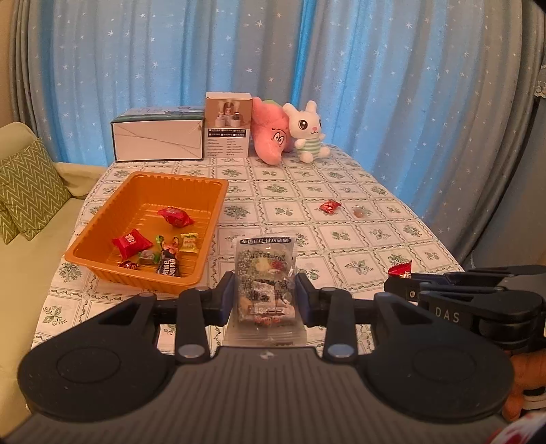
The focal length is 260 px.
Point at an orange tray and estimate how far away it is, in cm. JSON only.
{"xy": [145, 193], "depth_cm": 49.5}
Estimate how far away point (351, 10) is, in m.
0.647
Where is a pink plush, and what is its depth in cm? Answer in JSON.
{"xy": [270, 130], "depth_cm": 73.0}
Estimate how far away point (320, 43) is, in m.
0.736
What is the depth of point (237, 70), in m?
0.859
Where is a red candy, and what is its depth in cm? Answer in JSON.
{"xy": [175, 216], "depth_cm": 42.4}
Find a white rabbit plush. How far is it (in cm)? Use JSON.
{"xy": [304, 125], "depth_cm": 70.9}
